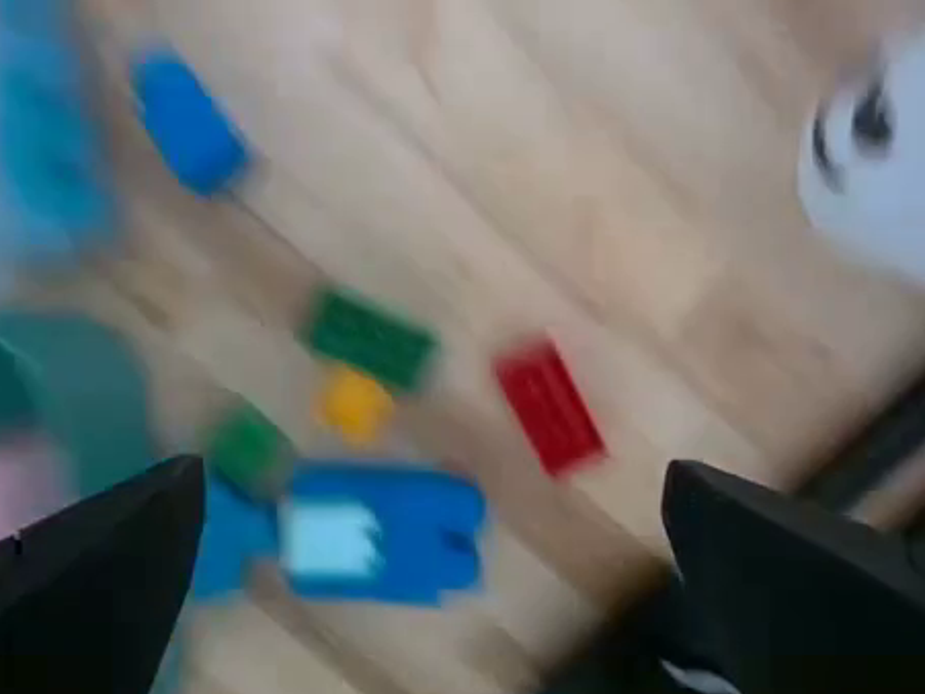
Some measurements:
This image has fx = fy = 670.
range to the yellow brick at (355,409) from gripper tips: 23.0 cm.
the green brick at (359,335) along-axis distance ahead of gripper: 21.5 cm.
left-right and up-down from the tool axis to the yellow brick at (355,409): 2.1 cm to the left, 8.2 cm down.
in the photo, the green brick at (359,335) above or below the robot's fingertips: Above.
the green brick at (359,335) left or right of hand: Left.
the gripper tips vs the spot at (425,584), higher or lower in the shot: Higher.
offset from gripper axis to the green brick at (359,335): 1.9 cm to the left, 4.3 cm down.
